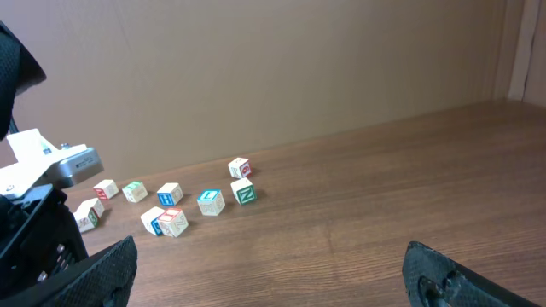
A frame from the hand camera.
- Is the gripper going to be short of the pale wooden cube at x=171, y=220 even after moving 100 mm in the direction it points? Write 1 for yes and 0 for no.
- 1
- Is the separation between the airplane cube at x=211, y=203 and the tool tip below 610 mm? Write 1 for yes and 0 for no.
- 1
- The pale wooden cube at x=171, y=220, relative to the gripper: left side or right side?
- Left
